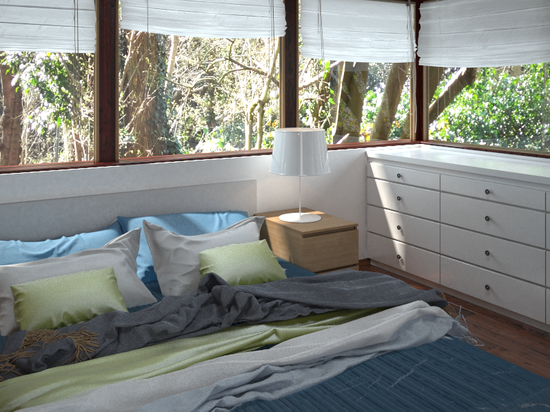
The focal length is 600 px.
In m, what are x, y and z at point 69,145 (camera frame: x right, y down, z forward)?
(-1.24, -0.37, 3.64)

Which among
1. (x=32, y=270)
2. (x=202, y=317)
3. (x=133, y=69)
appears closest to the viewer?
(x=202, y=317)

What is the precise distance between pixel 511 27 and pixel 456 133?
995 millimetres

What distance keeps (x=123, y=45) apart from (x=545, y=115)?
9.41 ft

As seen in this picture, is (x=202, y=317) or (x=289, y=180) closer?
(x=202, y=317)

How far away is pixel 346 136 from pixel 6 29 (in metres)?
2.58

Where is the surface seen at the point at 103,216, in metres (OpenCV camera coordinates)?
(-1.01, 0.06, 3.65)

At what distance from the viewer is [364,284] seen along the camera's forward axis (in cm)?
304

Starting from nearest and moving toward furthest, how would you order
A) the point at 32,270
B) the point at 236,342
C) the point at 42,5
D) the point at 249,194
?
the point at 236,342 < the point at 32,270 < the point at 42,5 < the point at 249,194

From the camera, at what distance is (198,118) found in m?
4.05

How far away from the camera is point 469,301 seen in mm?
4055

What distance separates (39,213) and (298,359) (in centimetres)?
184

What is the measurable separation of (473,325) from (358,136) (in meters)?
1.73

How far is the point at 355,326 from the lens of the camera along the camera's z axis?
2.74 meters

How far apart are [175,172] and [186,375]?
1825mm

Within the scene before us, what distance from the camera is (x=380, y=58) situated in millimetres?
4753

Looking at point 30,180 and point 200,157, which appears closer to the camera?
point 30,180

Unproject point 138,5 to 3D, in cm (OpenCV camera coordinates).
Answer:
(-86, -125, 365)

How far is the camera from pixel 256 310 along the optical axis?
2.69 metres

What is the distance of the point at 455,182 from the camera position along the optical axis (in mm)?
3959

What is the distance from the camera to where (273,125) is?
4372 mm

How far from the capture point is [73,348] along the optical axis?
8.12ft

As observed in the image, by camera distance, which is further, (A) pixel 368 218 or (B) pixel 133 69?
(A) pixel 368 218
